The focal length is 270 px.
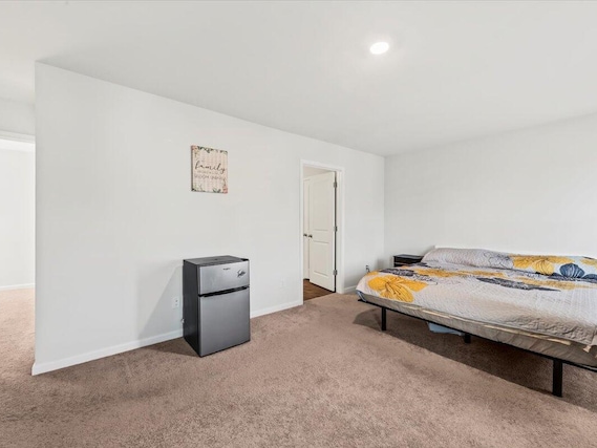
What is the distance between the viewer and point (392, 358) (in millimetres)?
2428

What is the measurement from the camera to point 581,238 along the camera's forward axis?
3.05m

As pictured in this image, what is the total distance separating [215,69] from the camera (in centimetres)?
230

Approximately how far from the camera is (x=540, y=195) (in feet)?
11.0

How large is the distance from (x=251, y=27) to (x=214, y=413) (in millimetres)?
2527

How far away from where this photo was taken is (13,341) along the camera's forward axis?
289cm

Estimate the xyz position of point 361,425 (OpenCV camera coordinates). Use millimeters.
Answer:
(393, 1244, 1647)

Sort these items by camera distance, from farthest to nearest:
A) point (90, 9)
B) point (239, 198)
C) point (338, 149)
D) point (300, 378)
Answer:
point (338, 149), point (239, 198), point (300, 378), point (90, 9)

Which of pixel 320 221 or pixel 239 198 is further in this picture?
pixel 320 221

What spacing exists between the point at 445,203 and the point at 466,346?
95.7 inches

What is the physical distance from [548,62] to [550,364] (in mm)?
2512

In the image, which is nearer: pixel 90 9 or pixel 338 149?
pixel 90 9

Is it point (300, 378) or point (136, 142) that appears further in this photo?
point (136, 142)

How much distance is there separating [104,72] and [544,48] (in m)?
3.49

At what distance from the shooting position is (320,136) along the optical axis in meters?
4.02

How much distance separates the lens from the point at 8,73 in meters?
2.51

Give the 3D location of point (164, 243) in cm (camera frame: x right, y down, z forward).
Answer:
(-137, 20, 287)

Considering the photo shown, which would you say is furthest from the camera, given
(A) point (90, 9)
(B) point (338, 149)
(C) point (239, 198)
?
(B) point (338, 149)

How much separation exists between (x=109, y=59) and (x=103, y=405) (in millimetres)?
2549

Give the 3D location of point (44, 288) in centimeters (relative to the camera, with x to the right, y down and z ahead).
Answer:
(-206, 52, 232)

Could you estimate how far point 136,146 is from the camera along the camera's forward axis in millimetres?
2718

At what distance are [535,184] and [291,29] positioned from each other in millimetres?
3654

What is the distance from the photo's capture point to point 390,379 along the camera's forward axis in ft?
6.92
